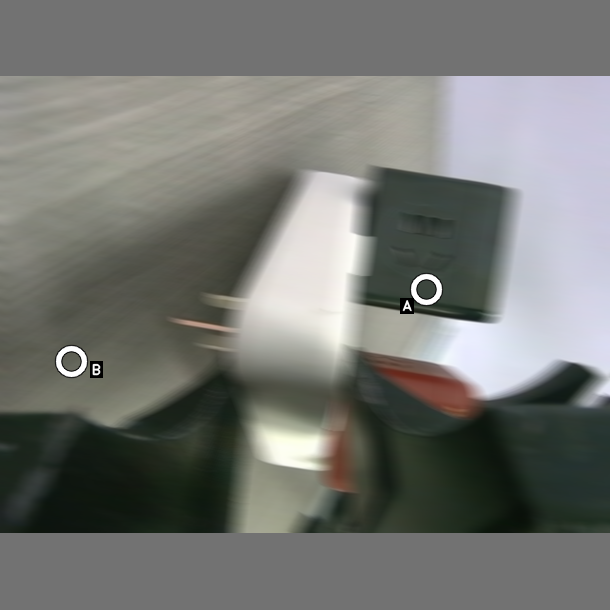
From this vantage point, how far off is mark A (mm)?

The camera is 155 millimeters from mark A.

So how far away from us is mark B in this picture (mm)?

The depth is 120 millimeters.

